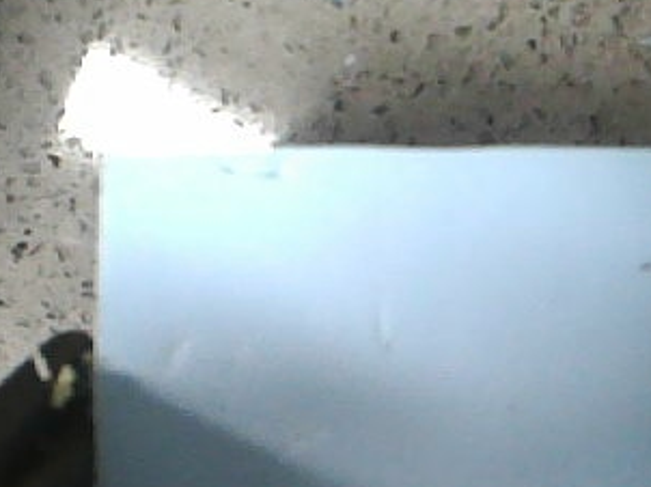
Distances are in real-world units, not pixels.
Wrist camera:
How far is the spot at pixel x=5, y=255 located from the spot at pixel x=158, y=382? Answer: I get 10.3 centimetres.
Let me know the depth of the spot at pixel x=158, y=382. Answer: It's 10.1 centimetres away.
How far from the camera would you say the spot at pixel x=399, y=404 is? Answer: Maybe 9.8 centimetres.
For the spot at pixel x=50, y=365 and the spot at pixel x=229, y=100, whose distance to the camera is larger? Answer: My answer is the spot at pixel x=229, y=100.
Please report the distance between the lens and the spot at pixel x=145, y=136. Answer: I'd estimate 18.6 centimetres.
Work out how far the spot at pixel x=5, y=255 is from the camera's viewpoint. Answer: It's 19.4 centimetres away.
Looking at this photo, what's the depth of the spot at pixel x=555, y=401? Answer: That's 9.7 centimetres.
